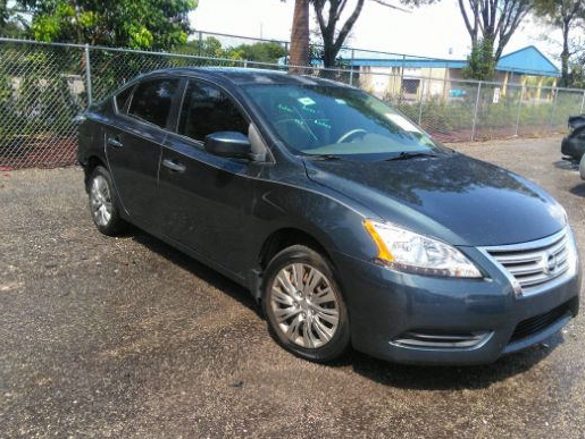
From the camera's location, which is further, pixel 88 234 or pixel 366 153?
pixel 88 234

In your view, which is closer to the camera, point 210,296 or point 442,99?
point 210,296

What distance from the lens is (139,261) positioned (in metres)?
4.81

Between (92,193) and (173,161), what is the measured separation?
173 centimetres

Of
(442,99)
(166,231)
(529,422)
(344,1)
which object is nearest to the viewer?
(529,422)

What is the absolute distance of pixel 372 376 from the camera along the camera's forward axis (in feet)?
10.2

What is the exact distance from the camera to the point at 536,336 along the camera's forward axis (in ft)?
9.70

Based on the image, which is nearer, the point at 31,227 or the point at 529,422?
the point at 529,422

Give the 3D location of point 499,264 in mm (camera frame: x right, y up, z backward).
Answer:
(1038, -228, -2750)

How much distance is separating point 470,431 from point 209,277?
2.47m

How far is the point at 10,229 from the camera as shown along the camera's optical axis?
5649mm

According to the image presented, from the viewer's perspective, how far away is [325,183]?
3.13 meters

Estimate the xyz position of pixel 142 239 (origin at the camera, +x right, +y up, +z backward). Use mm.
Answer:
(-1439, -198, -5360)

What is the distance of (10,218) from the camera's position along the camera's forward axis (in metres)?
6.06

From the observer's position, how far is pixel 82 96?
9.24 metres

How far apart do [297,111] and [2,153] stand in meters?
6.56

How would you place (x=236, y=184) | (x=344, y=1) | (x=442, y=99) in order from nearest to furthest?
(x=236, y=184)
(x=442, y=99)
(x=344, y=1)

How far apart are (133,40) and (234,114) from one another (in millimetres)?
7280

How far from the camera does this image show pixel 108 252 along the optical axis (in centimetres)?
503

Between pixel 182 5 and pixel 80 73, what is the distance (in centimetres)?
332

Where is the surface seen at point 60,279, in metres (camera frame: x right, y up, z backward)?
(-1.81, -0.47, -4.38)

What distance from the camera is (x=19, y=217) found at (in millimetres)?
6117

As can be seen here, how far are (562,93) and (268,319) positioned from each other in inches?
791
